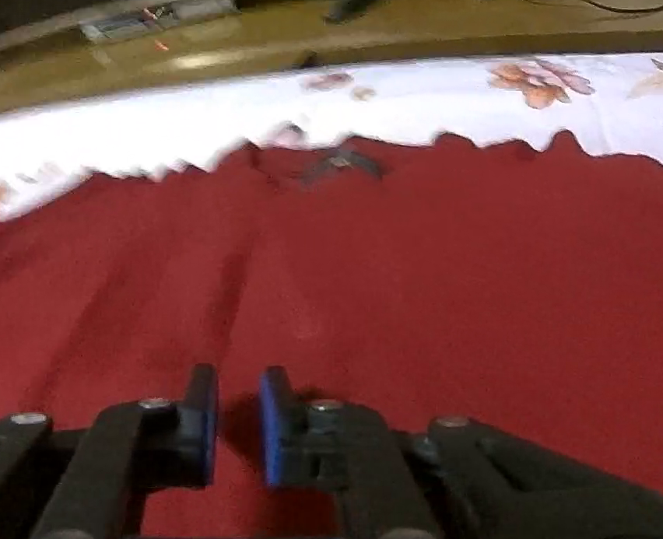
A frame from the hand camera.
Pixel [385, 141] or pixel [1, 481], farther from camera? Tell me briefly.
Pixel [385, 141] is further away.
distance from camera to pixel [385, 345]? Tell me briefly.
Roughly 20.5cm.
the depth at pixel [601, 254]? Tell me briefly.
Estimated at 21.5cm.
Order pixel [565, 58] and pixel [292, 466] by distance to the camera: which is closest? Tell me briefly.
That's pixel [292, 466].
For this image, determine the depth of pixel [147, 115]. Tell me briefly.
About 41.0cm.
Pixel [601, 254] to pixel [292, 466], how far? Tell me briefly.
approx 16.8cm
